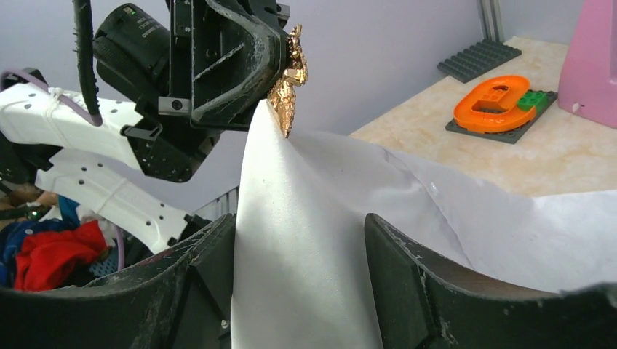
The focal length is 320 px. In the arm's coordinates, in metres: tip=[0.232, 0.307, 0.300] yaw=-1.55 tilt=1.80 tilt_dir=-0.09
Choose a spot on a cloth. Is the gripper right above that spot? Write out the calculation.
Cloth: at (320, 178)
Where the gripper would land: (300, 219)
Error right in the image ~ 0.017 m
Error up in the image ~ 0.006 m
Image right, in the arm's axes = (cos(yaw), sin(yaw)) = (cos(-1.55), sin(-1.55)) = (0.021, -1.000)
Image up, in the arm's axes = (-sin(yaw), cos(yaw)) = (1.000, 0.021)
Move = error right * image right + error up * image up = 0.017 * (0.021, -1.000) + 0.006 * (1.000, 0.021) = (0.006, -0.017) m
Target = tip + move = (0.232, 0.307) + (0.006, -0.017) = (0.238, 0.290) m
Length of the move = sqrt(0.006**2 + (-0.017)**2) = 0.018 m
Lined up (within 0.02 m)? 0.018 < 0.02, so yes
